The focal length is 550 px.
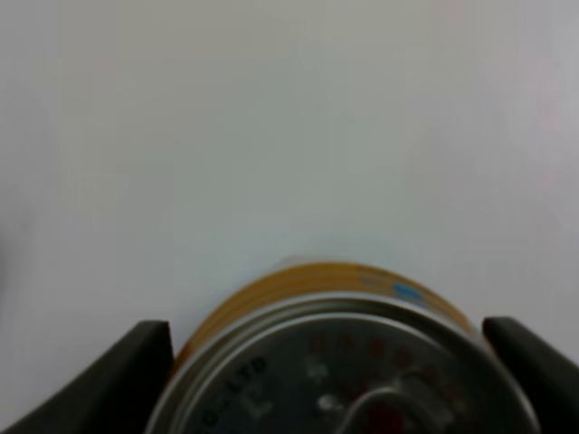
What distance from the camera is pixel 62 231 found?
0.187 m

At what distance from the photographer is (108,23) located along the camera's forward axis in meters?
0.191

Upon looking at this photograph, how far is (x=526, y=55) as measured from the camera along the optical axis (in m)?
0.177

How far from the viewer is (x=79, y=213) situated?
187 mm

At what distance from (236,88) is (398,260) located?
7.9cm

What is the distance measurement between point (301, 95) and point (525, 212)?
3.18 inches

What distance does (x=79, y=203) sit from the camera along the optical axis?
0.187 meters

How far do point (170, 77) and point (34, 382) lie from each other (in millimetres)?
112

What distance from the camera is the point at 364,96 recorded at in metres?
0.180

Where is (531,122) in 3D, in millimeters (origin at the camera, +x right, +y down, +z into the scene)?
(75, -31, 176)

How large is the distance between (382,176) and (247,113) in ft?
0.163

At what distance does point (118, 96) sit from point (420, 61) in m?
0.102

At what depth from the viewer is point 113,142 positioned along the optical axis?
0.616ft

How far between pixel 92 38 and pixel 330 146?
90 millimetres

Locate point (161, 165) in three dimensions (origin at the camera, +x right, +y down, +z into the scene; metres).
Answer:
(-0.045, -0.019, 0.185)

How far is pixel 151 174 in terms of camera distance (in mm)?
186

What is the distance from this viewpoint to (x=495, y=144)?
17.6 centimetres

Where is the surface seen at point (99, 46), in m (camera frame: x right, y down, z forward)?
(-0.067, -0.060, 0.190)
